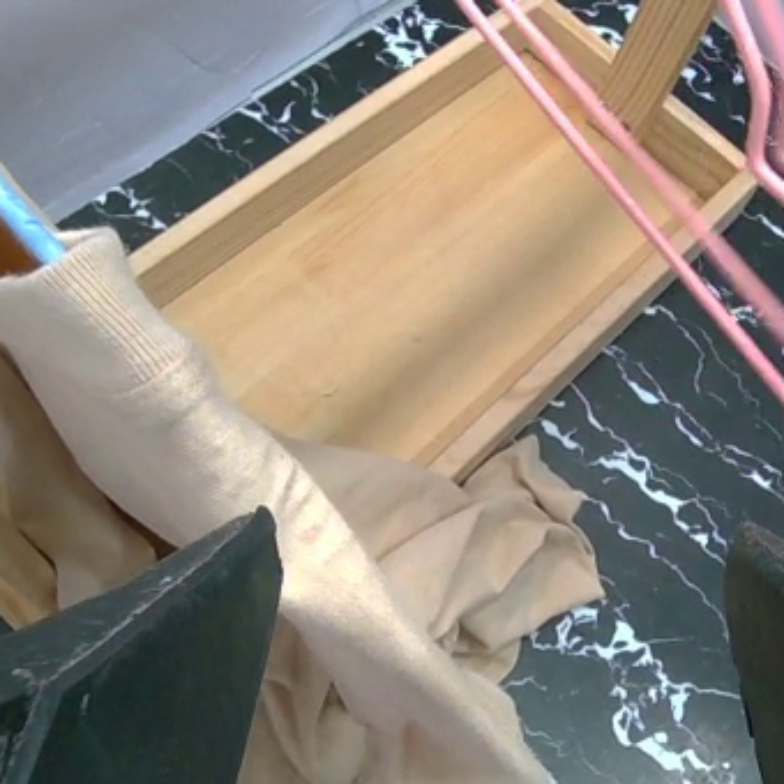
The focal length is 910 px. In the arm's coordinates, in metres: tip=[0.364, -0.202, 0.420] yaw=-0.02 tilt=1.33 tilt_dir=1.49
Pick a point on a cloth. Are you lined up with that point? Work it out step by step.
Cloth: pixel (388, 766)
Spot straight below the gripper: (350, 759)
Gap right in the picture ≈ -0.006 m, ignoring height (the point only appears right of the landing spot because of the viewpoint)
Gap up in the picture ≈ -0.027 m
Picture right, in the arm's axes = (cos(yaw), sin(yaw)) = (cos(-0.02), sin(-0.02)) = (1.000, -0.020)
Picture up, in the arm's axes = (-sin(yaw), cos(yaw)) = (0.020, 1.000)
Move = gap right · picture right + gap up · picture up = -0.006 · (1.000, -0.020) + (-0.027) · (0.020, 1.000) = (-0.007, -0.027) m
New position = tip + move = (0.364, -0.202) + (-0.007, -0.027) = (0.357, -0.229) m
Distance to move = √((-0.007)² + (-0.027)²) = 0.028 m
Lined up (within 0.02 m)? 0.028 ≥ 0.02, so no
